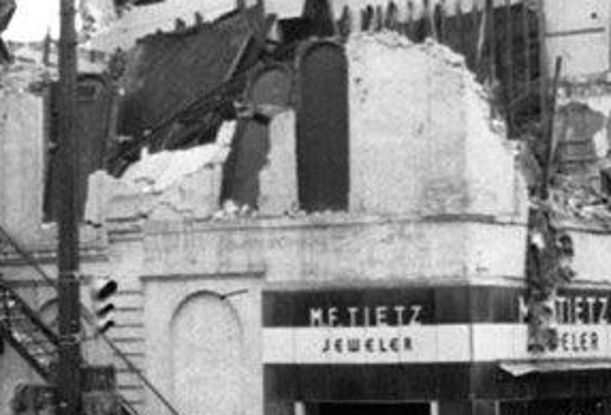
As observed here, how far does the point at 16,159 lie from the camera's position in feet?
128

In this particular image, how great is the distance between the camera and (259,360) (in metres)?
34.7

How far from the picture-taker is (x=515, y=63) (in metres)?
43.3

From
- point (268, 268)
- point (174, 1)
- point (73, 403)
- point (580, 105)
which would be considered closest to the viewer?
point (73, 403)

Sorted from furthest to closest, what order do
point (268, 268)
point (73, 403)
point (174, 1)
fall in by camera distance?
point (174, 1) → point (268, 268) → point (73, 403)

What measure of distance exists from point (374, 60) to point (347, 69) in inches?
23.6

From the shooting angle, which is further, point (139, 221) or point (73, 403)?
point (139, 221)

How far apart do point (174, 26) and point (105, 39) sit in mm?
2353

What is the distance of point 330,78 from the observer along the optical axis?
115ft

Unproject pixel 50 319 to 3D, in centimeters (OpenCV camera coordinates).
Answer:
(-453, 199, 3752)

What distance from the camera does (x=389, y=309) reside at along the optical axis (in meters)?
33.5

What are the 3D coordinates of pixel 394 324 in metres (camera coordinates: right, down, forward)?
(1.40, 1.84, 33.43)

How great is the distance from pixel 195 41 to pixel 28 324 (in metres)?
9.47

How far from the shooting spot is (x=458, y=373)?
3302cm

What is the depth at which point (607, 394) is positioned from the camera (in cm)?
3604

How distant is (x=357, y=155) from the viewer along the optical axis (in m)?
34.4

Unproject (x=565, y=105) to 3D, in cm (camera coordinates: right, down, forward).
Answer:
(519, -203, 4208)

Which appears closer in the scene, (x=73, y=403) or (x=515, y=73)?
(x=73, y=403)

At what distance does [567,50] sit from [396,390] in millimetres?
11860

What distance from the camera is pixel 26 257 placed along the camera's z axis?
38.2 m

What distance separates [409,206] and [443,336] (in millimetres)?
2225

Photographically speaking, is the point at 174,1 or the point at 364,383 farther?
the point at 174,1

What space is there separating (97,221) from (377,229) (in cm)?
583
